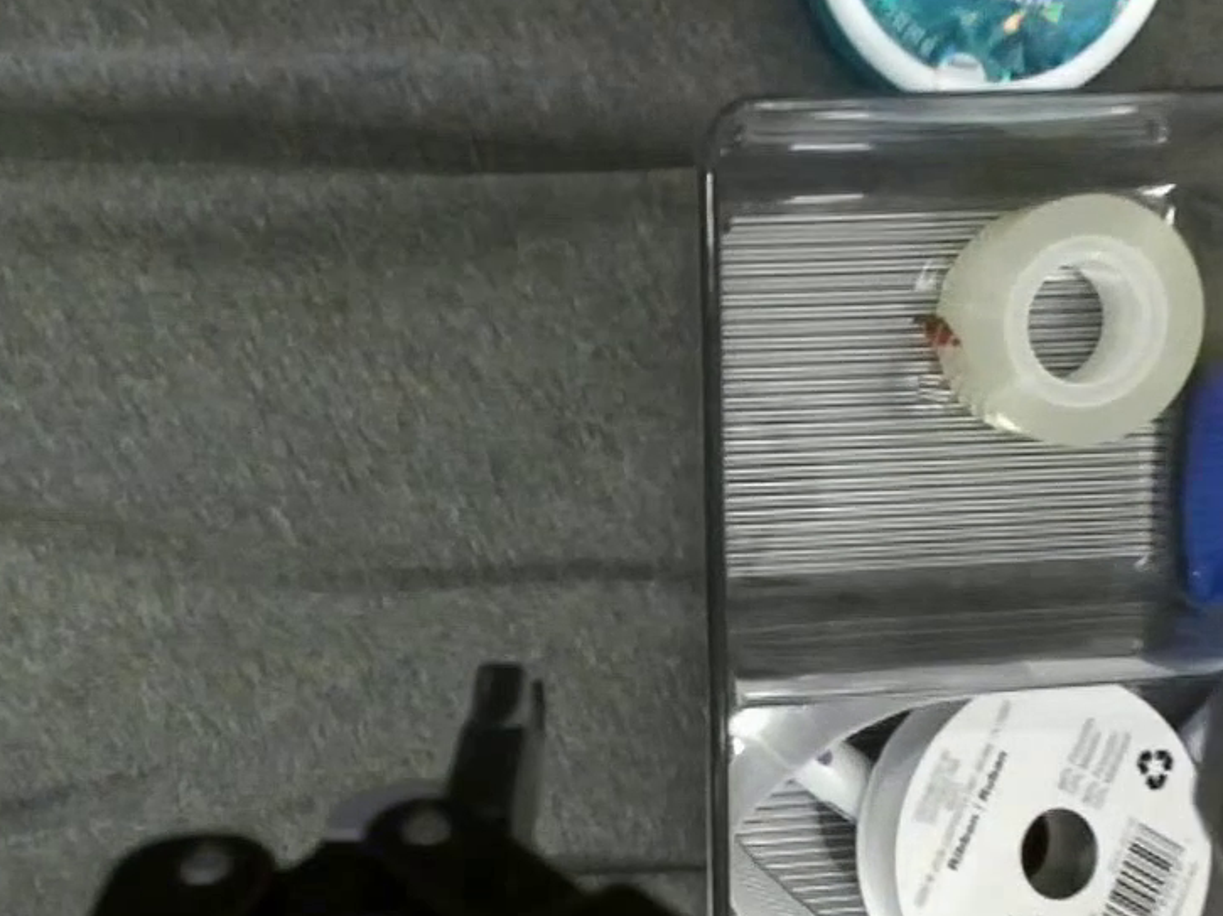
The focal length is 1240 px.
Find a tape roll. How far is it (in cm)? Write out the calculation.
Pixel: (1099, 235)
Edge pixels: (942, 362), (1200, 284)
Apparent size = sqrt((1200 - 942)^2 + (362 - 284)^2) = 270 px
True size ≈ 6.1 cm
Depth = focal length * true size / apparent size = 1240 * 6.1 / 270 = 28.0 cm
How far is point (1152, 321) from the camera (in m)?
0.290
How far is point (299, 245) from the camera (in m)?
0.277
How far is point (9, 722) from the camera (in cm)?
29.1
